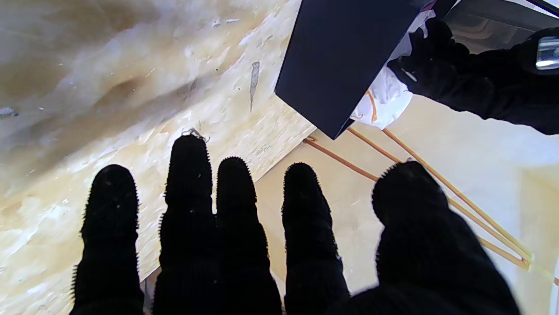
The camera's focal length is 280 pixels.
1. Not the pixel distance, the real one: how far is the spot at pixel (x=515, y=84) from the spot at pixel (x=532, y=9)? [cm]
95 centimeters
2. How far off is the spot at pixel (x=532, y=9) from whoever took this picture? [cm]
82 centimeters
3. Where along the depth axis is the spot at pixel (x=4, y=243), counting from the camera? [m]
0.15 meters
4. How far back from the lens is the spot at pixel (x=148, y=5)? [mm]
118 millimeters
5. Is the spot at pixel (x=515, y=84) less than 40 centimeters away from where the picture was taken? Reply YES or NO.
YES
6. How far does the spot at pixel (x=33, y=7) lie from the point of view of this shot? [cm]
9 centimeters
